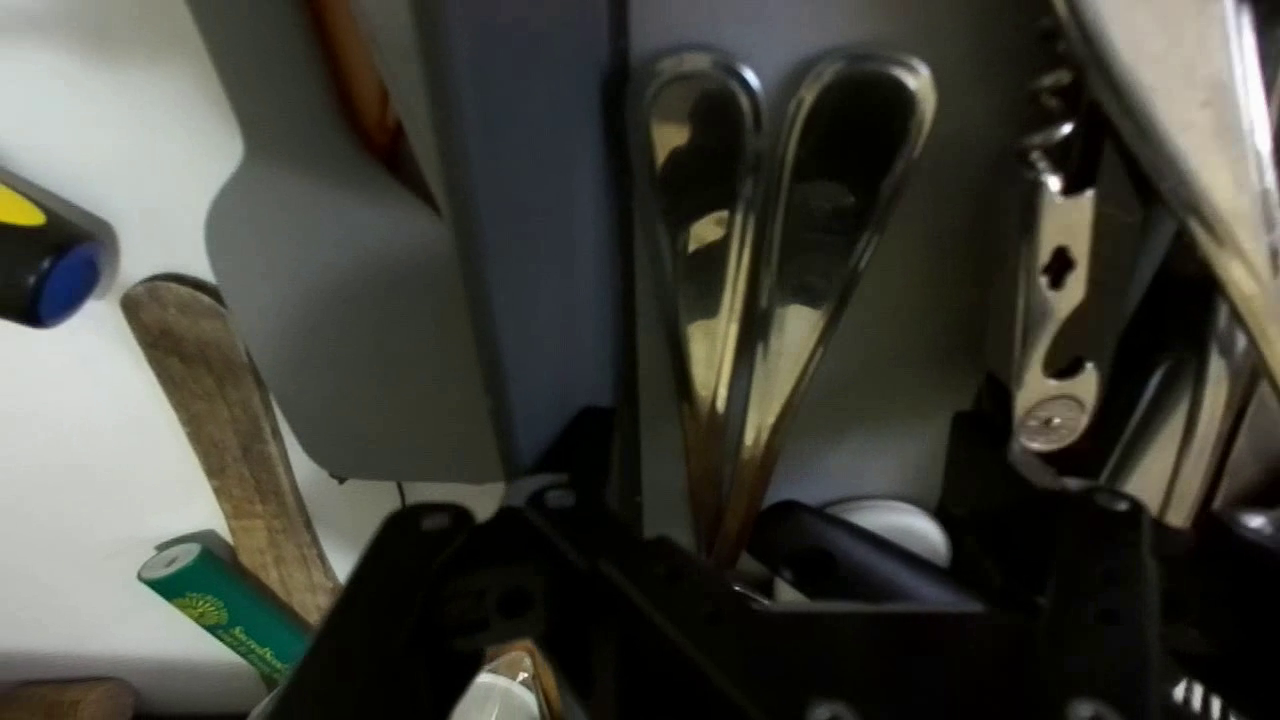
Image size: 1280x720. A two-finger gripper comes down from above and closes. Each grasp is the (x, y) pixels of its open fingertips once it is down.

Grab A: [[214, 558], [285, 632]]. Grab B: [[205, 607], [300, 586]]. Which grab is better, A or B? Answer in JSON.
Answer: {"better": "B", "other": "too_narrow"}

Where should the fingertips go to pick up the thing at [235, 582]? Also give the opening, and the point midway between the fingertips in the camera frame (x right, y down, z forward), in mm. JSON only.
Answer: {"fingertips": [[111, 516], [340, 657]], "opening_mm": 88, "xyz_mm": [-135, 76, 242]}

